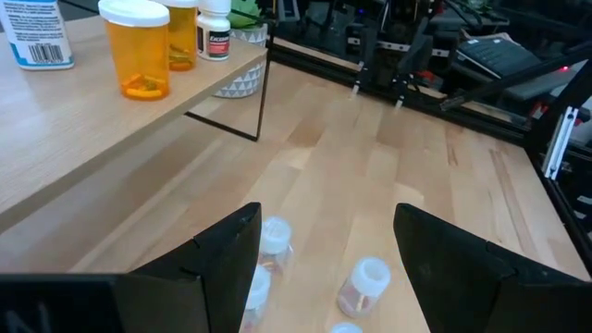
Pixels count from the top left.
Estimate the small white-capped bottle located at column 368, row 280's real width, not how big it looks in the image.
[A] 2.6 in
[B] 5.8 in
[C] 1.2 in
C
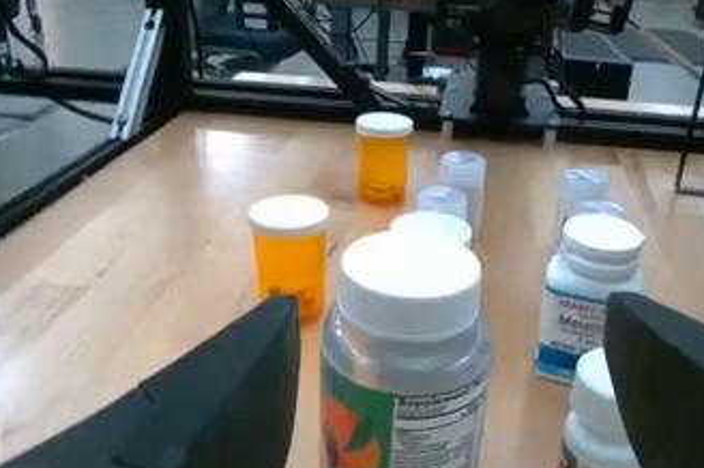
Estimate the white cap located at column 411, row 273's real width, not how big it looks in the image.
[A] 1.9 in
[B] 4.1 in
A
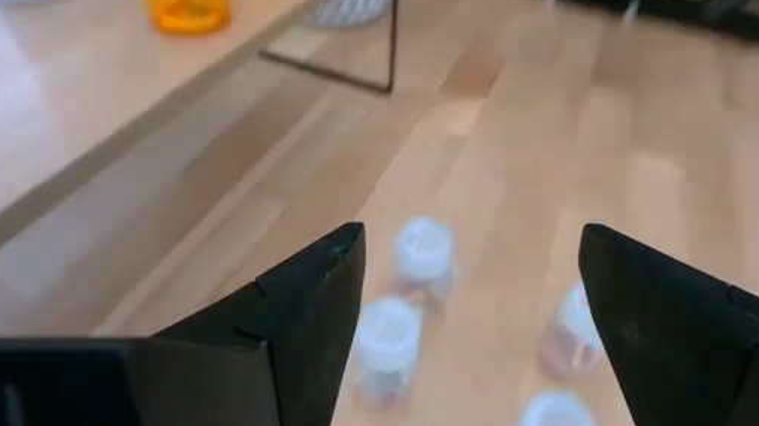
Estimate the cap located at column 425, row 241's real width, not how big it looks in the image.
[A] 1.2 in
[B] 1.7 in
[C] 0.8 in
A
